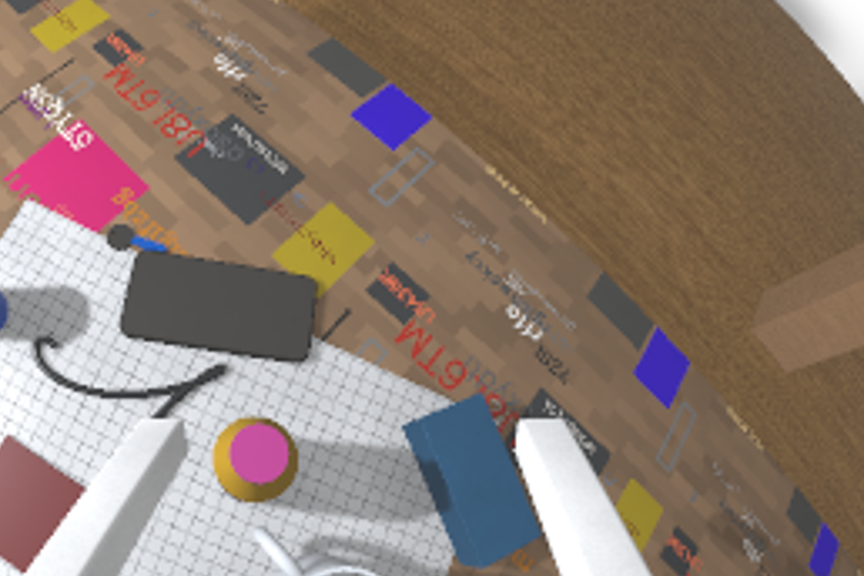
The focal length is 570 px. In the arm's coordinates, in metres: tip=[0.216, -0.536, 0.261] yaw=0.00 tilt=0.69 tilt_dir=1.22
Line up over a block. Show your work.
Block: at (473, 480)
Spot straight below the gripper: (281, 474)
Gap right in the picture ≈ 0.138 m
Gap up in the picture ≈ 0.001 m
Picture right, in the arm's axes = (cos(yaw), sin(yaw)) = (cos(0.00), sin(0.00)) = (1.000, 0.000)
Picture up, in the arm's axes = (-sin(yaw), cos(yaw)) = (0.000, 1.000)
Move = gap right * picture right + gap up * picture up = 0.138 * (1.000, 0.000) + 0.001 * (0.000, 1.000) = (0.138, 0.001) m
New position = tip + move = (0.216, -0.536) + (0.138, 0.001) = (0.354, -0.535) m
Distance to move = sqrt(0.138^2 + 0.001^2) = 0.138 m
Lined up to begin with (within 0.02 m)? 0.138 >= 0.02, so no
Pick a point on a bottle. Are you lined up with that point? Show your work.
Bottle: at (256, 460)
Spot straight below the gripper: (281, 474)
Gap right in the picture ≈ -0.015 m
Gap up in the picture ≈ 0.006 m
Picture right, in the arm's axes = (cos(yaw), sin(yaw)) = (cos(0.00), sin(0.00)) = (1.000, 0.000)
Picture up, in the arm's axes = (-sin(yaw), cos(yaw)) = (0.000, 1.000)
Move = gap right * picture right + gap up * picture up = -0.015 * (1.000, 0.000) + 0.006 * (0.000, 1.000) = (-0.015, 0.006) m
New position = tip + move = (0.216, -0.536) + (-0.015, 0.006) = (0.201, -0.530) m
Distance to move = sqrt((-0.015)^2 + 0.006^2) = 0.016 m
Lined up (within 0.02 m)? 0.016 < 0.02, so yes
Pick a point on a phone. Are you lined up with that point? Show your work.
Phone: at (219, 306)
Spot straight below the gripper: (281, 474)
Gap right in the picture ≈ -0.043 m
Gap up in the picture ≈ 0.125 m
Picture right, in the arm's axes = (cos(yaw), sin(yaw)) = (cos(0.00), sin(0.00)) = (1.000, 0.000)
Picture up, in the arm's axes = (-sin(yaw), cos(yaw)) = (0.000, 1.000)
Move = gap right * picture right + gap up * picture up = -0.043 * (1.000, 0.000) + 0.125 * (0.000, 1.000) = (-0.043, 0.125) m
New position = tip + move = (0.216, -0.536) + (-0.043, 0.125) = (0.173, -0.411) m
Distance to move = sqrt((-0.043)^2 + 0.125^2) = 0.132 m
Lined up (within 0.02 m)? 0.132 >= 0.02, so no
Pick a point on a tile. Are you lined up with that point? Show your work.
Tile: at (18, 504)
Spot straight below the gripper: (281, 474)
Gap right in the picture ≈ -0.181 m
Gap up in the picture ≈ -0.031 m
Picture right, in the arm's axes = (cos(yaw), sin(yaw)) = (cos(0.00), sin(0.00)) = (1.000, 0.000)
Picture up, in the arm's axes = (-sin(yaw), cos(yaw)) = (0.000, 1.000)
Move = gap right * picture right + gap up * picture up = -0.181 * (1.000, 0.000) + (-0.031) * (0.000, 1.000) = (-0.181, -0.031) m
New position = tip + move = (0.216, -0.536) + (-0.181, -0.031) = (0.035, -0.567) m
Distance to move = sqrt((-0.181)^2 + (-0.031)^2) = 0.184 m
Lined up (within 0.02 m)? 0.184 >= 0.02, so no
